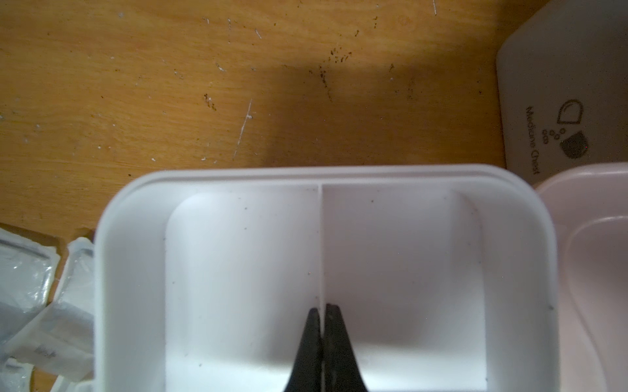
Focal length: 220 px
the point at (x=444, y=371) further from lens than the dark logo near (x=563, y=112)
Answer:
No.
What's the range from the camera to the point at (x=139, y=50) (cm)? No need to be exact.
Answer:
23
Report the point-to-point distance between the point at (x=422, y=290) and the dark logo near (x=563, y=112). Report lengths in cm. No need to be exact.
Answer:
18
Report the depth value at the point at (x=123, y=165). Report lengths in cm. No need to be exact.
Answer:
22
Is the point at (x=508, y=29) more than 10 cm from where the picture was taken?
Answer:
Yes.
how far between the point at (x=123, y=165) and the point at (x=444, y=371)
Report lengths in cm. No need to be exact.
Answer:
30
